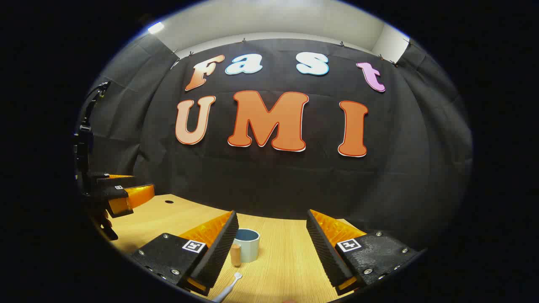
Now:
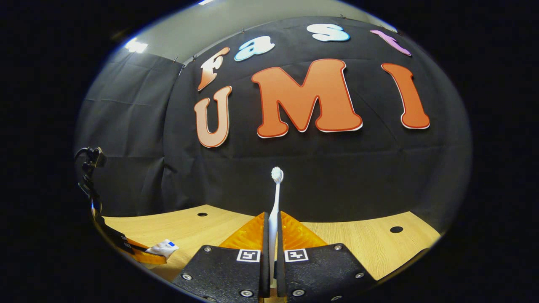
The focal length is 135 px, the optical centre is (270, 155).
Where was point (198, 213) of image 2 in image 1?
[165, 201]
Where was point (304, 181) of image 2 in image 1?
[255, 182]
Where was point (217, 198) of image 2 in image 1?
[181, 189]
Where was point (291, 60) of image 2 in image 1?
[268, 87]
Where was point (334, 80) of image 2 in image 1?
[294, 111]
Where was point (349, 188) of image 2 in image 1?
[289, 192]
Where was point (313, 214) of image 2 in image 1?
[260, 209]
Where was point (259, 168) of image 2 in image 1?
[223, 168]
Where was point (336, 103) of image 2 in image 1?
[290, 130]
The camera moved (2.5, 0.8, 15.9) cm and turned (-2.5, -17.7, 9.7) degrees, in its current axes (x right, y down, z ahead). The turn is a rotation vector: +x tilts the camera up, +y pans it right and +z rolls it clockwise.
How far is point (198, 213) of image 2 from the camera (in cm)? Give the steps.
Match in image 1: (165, 201)
Lens distortion: too large to triangulate
Depth ≈ 55.9 cm
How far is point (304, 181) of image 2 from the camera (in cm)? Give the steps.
Match in image 1: (255, 182)
Lens distortion: small
With the camera's turn undone = (255, 182) rotated by (2.5, 17.7, -9.7) degrees = (301, 175)
Shift in y = 175 − 181 = -6 px, too small to triangulate
Depth ≈ 46.9 cm
